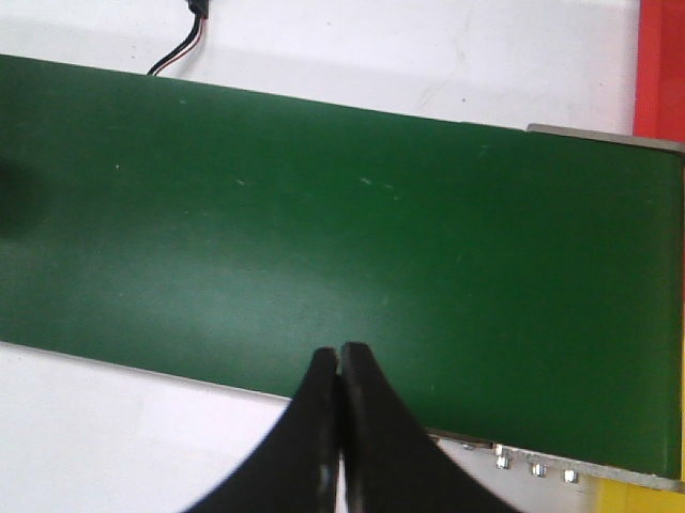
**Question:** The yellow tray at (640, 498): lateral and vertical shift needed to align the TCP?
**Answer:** 151 mm right and 148 mm down

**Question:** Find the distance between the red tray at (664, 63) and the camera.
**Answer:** 349 mm

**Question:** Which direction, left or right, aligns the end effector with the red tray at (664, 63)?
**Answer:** Right

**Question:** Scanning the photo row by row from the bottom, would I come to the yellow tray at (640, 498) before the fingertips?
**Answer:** Yes

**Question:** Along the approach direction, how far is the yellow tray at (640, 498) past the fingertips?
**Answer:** 113 mm

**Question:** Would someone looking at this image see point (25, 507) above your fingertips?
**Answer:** No

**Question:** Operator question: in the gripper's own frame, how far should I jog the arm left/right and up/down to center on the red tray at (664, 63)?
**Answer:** 209 mm right and 60 mm up

